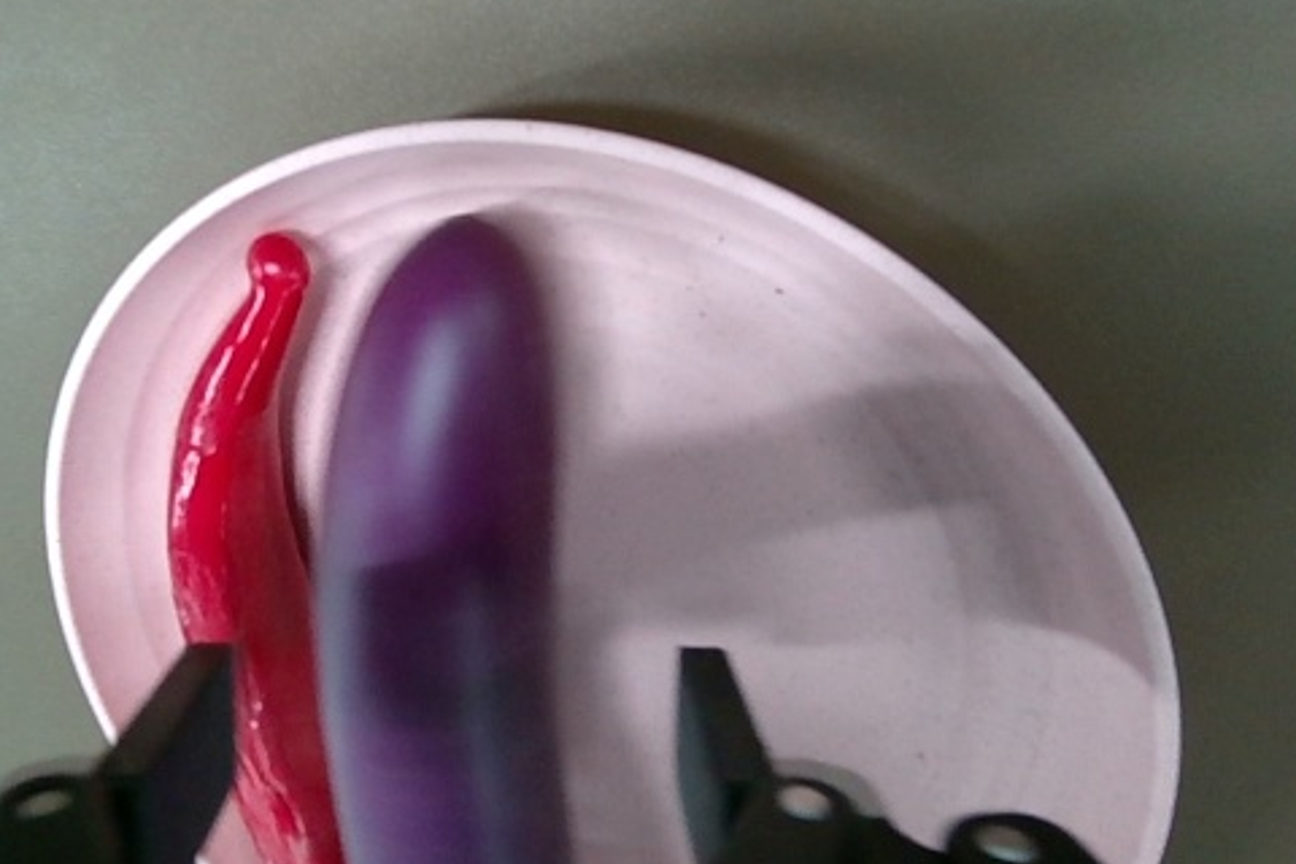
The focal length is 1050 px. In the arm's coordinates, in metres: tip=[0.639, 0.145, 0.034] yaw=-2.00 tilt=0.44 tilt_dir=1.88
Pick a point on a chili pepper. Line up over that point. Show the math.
Chili pepper: at (238, 500)
Going straight down, the gripper lands at: (455, 690)
Gap right in the picture ≈ -0.050 m
Gap up in the picture ≈ 0.015 m
Picture right, in the arm's axes = (cos(yaw), sin(yaw)) = (cos(-2.00), sin(-2.00)) = (-0.416, -0.909)
Picture up, in the arm's axes = (-sin(yaw), cos(yaw)) = (0.909, -0.416)
Move = gap right × picture right + gap up × picture up = -0.050 × (-0.416, -0.909) + 0.015 × (0.909, -0.416) = (0.034, 0.039) m
Goal = tip + move = (0.639, 0.145) + (0.034, 0.039) = (0.673, 0.184) m
Distance to move = √(0.034² + 0.039²) = 0.052 m
Lined up before the move (within 0.02 m)? 0.052 ≥ 0.02, so no
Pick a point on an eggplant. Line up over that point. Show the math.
Eggplant: at (441, 557)
Going straight down, the gripper lands at: (455, 690)
Gap right in the picture ≈ -0.003 m
Gap up in the picture ≈ 0.023 m
Picture right, in the arm's axes = (cos(yaw), sin(yaw)) = (cos(-2.00), sin(-2.00)) = (-0.416, -0.909)
Picture up, in the arm's axes = (-sin(yaw), cos(yaw)) = (0.909, -0.416)
Move = gap right × picture right + gap up × picture up = -0.003 × (-0.416, -0.909) + 0.023 × (0.909, -0.416) = (0.022, -0.007) m
Goal = tip + move = (0.639, 0.145) + (0.022, -0.007) = (0.661, 0.138) m
Distance to move = √(0.022² + (-0.007)²) = 0.023 m
Lined up before the move (within 0.02 m)? 0.023 ≥ 0.02, so no
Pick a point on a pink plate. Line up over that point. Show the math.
Pink plate: at (916, 500)
Going straight down, the gripper lands at: (455, 690)
Gap right in the picture ≈ 0.065 m
Gap up in the picture ≈ 0.026 m
Picture right, in the arm's axes = (cos(yaw), sin(yaw)) = (cos(-2.00), sin(-2.00)) = (-0.416, -0.909)
Picture up, in the arm's axes = (-sin(yaw), cos(yaw)) = (0.909, -0.416)
Move = gap right × picture right + gap up × picture up = 0.065 × (-0.416, -0.909) + 0.026 × (0.909, -0.416) = (-0.003, -0.070) m
Goal = tip + move = (0.639, 0.145) + (-0.003, -0.070) = (0.636, 0.075) m
Distance to move = √((-0.003)² + (-0.070)²) = 0.070 m
Lined up before the move (within 0.02 m)? 0.070 ≥ 0.02, so no
